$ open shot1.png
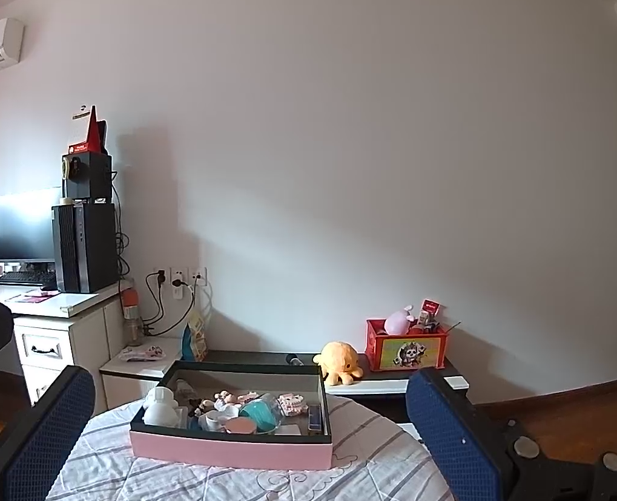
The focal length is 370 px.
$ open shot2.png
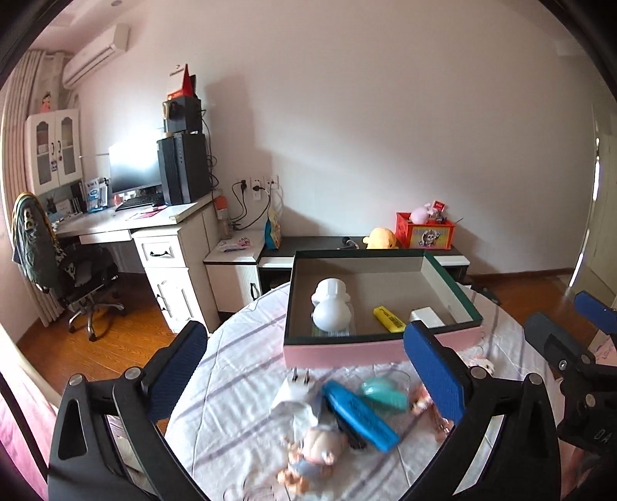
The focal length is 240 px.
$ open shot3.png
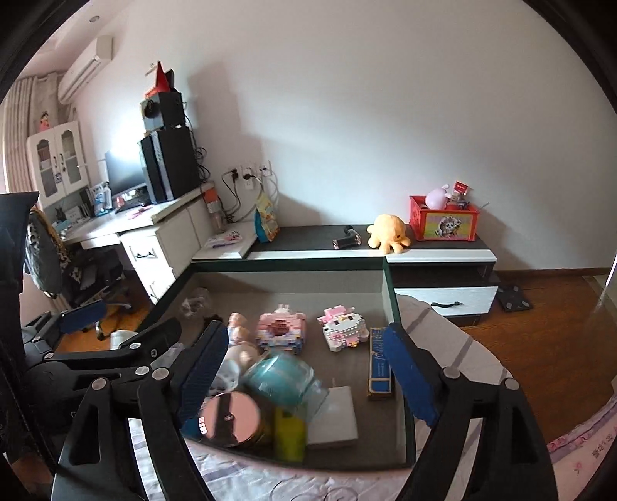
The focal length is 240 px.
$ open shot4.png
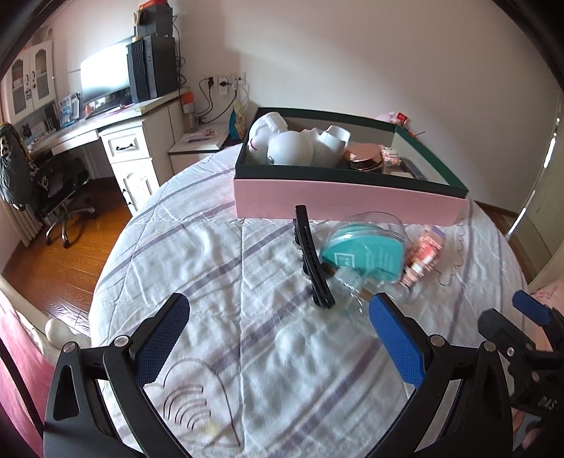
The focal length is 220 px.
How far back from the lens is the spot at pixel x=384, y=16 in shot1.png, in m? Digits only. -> 1.53
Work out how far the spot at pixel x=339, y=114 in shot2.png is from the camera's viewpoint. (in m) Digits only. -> 1.15
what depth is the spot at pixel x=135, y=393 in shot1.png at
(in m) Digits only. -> 1.25
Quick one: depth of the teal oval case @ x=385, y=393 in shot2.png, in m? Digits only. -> 0.20
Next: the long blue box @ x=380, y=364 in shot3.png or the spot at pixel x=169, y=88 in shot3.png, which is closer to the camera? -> long blue box @ x=380, y=364 in shot3.png
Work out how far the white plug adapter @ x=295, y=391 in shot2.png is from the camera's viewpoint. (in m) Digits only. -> 0.21
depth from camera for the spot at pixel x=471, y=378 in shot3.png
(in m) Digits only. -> 0.17
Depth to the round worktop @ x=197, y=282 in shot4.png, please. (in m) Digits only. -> 0.16
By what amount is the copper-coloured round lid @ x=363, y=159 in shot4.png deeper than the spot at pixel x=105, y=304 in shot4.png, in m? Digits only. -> 0.07
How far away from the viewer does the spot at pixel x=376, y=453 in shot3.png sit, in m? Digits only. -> 0.13
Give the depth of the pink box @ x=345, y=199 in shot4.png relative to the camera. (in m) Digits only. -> 0.20
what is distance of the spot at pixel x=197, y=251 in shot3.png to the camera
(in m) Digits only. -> 1.13
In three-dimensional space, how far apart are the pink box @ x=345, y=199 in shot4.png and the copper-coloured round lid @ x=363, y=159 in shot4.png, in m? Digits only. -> 0.05
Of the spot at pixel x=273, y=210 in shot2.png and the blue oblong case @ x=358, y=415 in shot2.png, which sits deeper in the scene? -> spot at pixel x=273, y=210 in shot2.png
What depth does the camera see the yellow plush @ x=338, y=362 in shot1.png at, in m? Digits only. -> 1.34
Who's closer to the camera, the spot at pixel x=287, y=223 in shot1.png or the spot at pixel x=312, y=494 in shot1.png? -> spot at pixel x=312, y=494 in shot1.png
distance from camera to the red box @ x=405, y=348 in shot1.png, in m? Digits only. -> 1.43
